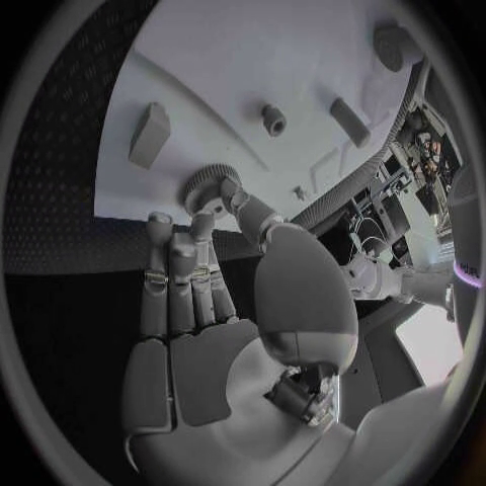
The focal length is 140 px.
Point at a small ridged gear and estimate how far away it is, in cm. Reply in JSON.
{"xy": [201, 189], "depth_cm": 11.4}
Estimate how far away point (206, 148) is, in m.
0.092
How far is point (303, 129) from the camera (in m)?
0.095
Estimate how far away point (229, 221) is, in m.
0.216
